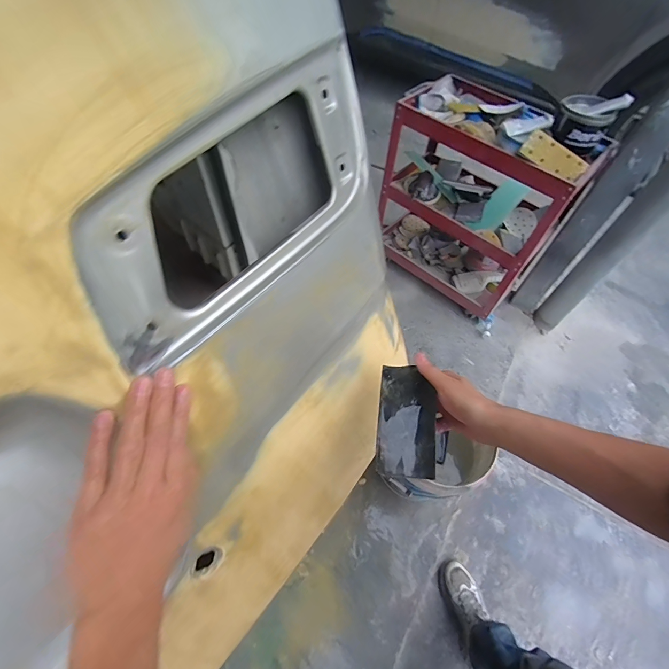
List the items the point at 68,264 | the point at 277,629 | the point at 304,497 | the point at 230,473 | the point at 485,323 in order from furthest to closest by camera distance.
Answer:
the point at 485,323, the point at 277,629, the point at 304,497, the point at 230,473, the point at 68,264

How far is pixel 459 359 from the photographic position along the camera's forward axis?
1.535 metres

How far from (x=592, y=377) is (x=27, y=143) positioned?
6.330 feet

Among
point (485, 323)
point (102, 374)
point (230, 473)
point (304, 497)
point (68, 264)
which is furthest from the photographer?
point (485, 323)

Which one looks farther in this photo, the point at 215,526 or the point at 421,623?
the point at 421,623

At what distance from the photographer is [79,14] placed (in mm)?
186

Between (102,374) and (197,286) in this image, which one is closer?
(102,374)

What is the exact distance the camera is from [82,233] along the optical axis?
21.9 cm

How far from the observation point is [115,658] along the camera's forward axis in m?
0.220

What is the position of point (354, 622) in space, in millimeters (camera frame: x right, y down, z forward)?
(58, 863, 1044)

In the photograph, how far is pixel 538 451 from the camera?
1.250 ft

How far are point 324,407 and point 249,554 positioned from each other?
0.204 m

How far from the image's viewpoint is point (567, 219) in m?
1.233

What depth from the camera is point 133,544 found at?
246 millimetres

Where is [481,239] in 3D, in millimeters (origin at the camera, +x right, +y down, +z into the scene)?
(549, -357, 1306)

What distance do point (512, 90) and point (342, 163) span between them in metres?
2.495

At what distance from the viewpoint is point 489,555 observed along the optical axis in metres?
1.161

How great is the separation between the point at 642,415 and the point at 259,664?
166.5cm

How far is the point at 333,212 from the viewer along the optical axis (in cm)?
39.7

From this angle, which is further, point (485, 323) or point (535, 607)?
point (485, 323)

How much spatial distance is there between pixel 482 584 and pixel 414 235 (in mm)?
1471

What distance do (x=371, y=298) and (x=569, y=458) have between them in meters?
0.297

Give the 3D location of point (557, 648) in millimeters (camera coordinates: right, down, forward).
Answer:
(681, 958, 1064)
